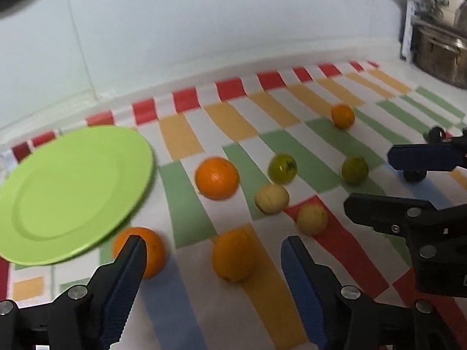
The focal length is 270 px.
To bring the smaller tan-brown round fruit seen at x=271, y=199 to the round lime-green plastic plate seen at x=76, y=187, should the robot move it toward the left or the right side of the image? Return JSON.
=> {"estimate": "left"}
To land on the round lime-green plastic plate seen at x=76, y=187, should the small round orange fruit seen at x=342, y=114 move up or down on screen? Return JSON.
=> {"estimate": "down"}
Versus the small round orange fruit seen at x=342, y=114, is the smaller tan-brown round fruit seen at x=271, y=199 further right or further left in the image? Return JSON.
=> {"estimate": "left"}
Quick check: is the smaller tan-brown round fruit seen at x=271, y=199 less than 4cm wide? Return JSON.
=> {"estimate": true}
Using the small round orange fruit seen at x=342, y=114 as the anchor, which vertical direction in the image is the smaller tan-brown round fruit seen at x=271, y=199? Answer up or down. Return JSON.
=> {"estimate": "down"}
